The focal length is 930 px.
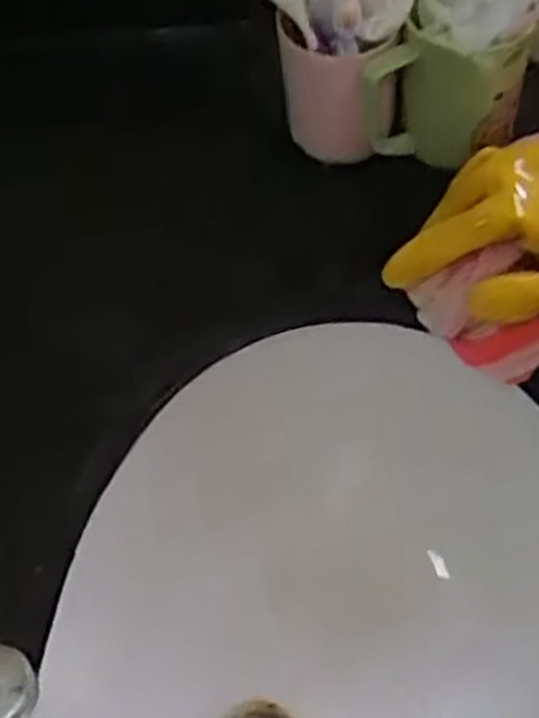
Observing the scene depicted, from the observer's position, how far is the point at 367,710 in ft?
1.92

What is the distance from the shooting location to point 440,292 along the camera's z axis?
0.53 meters

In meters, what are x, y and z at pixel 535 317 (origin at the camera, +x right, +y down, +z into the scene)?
(0.151, -0.024, 0.522)

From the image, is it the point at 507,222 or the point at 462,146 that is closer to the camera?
the point at 507,222

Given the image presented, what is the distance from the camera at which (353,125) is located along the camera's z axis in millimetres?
610

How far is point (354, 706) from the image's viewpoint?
590 mm

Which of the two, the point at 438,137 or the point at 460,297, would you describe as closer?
the point at 460,297

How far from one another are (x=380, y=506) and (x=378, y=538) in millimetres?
22

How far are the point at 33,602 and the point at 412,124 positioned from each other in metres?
0.37

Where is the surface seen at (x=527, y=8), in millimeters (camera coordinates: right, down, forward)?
(155, -208, 567)

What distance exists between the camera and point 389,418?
60.1 centimetres

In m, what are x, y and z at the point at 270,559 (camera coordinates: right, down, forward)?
(0.000, 0.130, 0.599)

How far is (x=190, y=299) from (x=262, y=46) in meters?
0.23

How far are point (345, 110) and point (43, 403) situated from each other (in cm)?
25.8

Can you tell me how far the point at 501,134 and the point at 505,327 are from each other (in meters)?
0.16

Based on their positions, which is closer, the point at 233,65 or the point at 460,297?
the point at 460,297

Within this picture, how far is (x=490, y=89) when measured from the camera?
1.895ft

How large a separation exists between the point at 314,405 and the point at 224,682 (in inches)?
7.36

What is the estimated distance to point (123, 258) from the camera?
0.69 meters

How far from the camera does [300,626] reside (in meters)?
0.60

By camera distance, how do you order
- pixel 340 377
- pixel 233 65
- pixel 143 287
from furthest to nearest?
pixel 233 65
pixel 143 287
pixel 340 377

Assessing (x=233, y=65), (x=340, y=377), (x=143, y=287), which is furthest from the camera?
(x=233, y=65)

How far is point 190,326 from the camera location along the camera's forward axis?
2.295 ft
